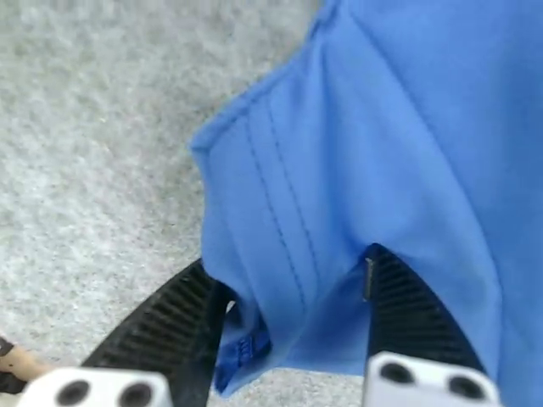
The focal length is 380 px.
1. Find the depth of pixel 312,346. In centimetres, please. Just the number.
13.8
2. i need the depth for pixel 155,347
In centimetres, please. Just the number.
8.7
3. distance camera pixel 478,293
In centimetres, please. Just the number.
11.7
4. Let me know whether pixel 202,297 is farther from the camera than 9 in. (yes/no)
no
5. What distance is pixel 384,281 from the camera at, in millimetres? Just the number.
103
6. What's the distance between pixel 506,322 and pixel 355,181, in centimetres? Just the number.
7.0
